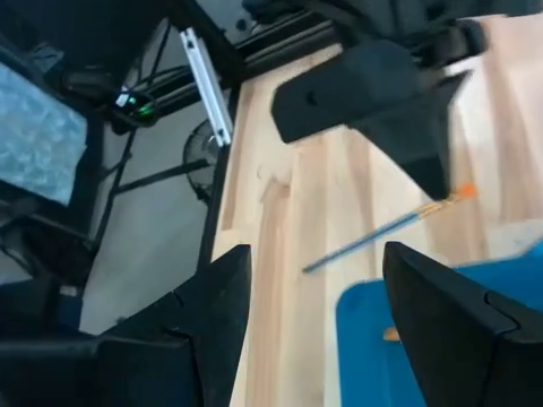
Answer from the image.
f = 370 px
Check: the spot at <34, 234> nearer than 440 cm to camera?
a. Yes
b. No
a.
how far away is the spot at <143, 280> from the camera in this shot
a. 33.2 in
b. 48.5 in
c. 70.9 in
c.
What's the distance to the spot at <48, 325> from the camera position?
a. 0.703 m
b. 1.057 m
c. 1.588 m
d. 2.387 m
b.
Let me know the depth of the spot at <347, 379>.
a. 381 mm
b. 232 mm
b.
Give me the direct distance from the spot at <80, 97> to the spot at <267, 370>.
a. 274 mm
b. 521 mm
b.
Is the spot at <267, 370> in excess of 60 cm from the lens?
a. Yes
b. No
b.
